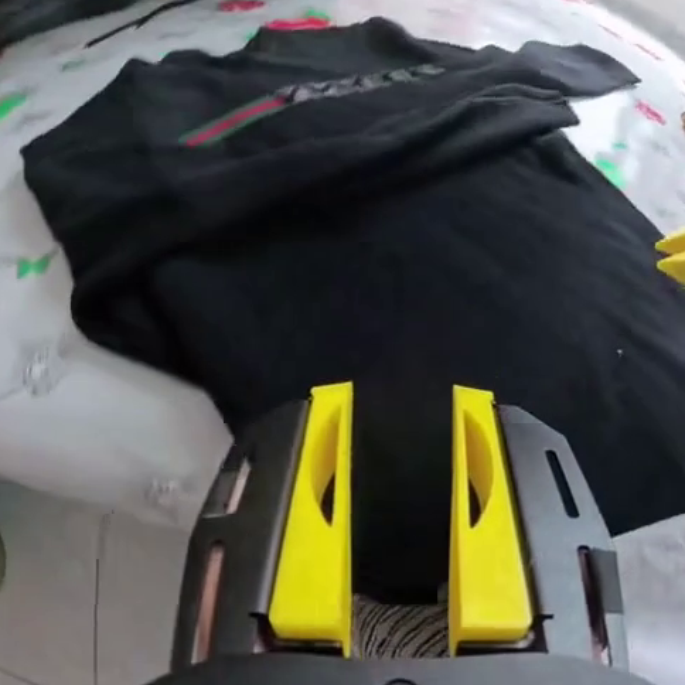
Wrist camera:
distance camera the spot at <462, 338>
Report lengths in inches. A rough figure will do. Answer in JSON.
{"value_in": 10}
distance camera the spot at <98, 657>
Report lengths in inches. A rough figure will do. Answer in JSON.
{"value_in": 27}
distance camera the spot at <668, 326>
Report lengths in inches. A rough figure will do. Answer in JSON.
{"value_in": 11}
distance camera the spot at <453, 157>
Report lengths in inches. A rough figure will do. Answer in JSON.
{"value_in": 13}
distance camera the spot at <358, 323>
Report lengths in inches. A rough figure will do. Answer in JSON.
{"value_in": 10}
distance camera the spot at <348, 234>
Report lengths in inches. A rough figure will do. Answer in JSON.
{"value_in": 11}
